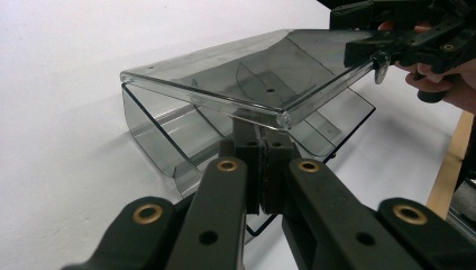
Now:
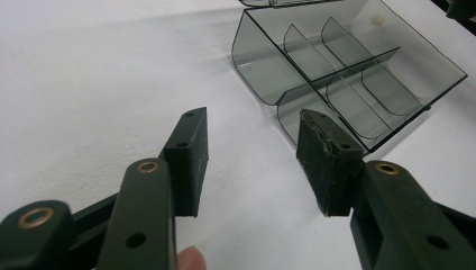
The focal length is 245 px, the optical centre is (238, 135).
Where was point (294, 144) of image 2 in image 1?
hidden
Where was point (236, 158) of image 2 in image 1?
hidden
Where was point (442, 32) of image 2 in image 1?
hidden
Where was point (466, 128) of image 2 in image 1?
[391, 152]
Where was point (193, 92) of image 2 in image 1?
[80, 179]
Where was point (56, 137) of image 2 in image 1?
out of view
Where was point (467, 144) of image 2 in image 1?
[393, 170]
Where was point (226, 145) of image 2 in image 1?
hidden
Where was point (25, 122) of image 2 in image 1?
out of view
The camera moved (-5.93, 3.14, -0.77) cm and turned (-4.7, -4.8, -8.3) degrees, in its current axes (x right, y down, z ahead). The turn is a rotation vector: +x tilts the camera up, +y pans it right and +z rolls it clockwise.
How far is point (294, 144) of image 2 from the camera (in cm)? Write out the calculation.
In image 1: hidden, so can't triangulate
Depth by eye ~ 17.8 cm
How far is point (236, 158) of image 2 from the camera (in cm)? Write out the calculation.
In image 1: hidden, so can't triangulate
Depth by eye ~ 15.7 cm
